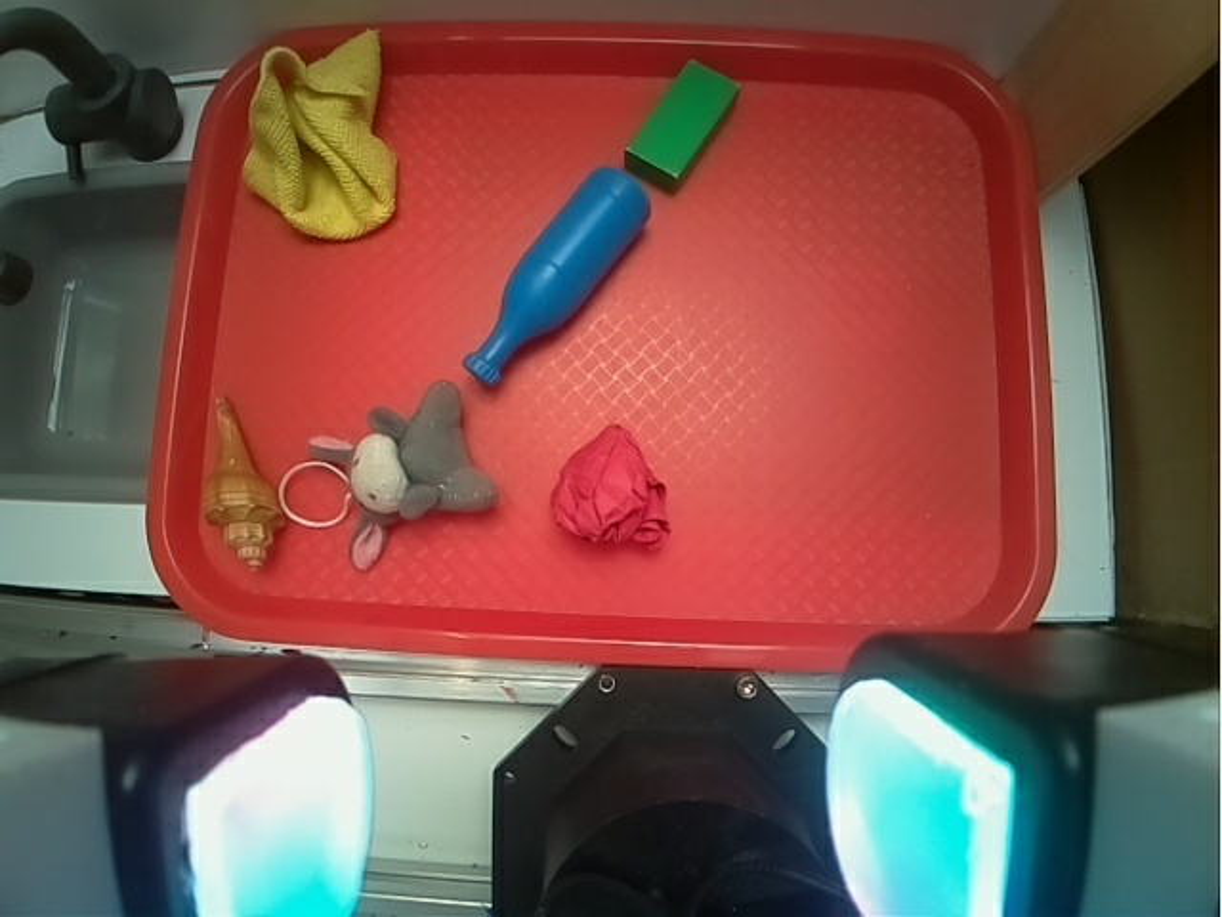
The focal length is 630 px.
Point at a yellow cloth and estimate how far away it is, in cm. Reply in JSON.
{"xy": [319, 138], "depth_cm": 28.3}
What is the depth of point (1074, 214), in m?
0.298
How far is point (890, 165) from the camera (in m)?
0.302
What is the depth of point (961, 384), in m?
0.291
